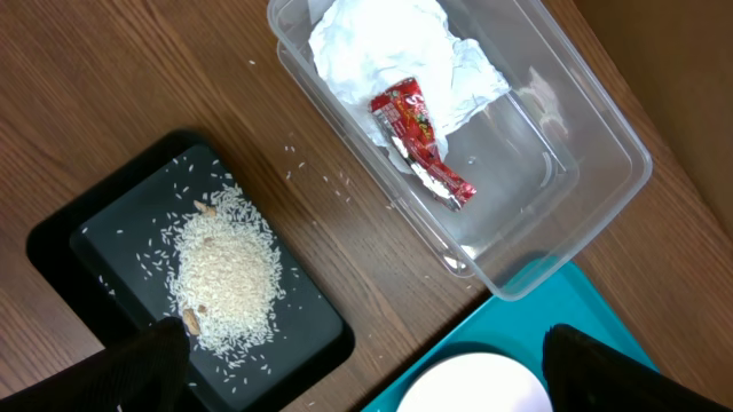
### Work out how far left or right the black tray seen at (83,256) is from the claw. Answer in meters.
Left 0.281 m

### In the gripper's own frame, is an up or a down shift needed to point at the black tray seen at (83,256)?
Down

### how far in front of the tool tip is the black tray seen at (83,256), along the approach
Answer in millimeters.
232 mm

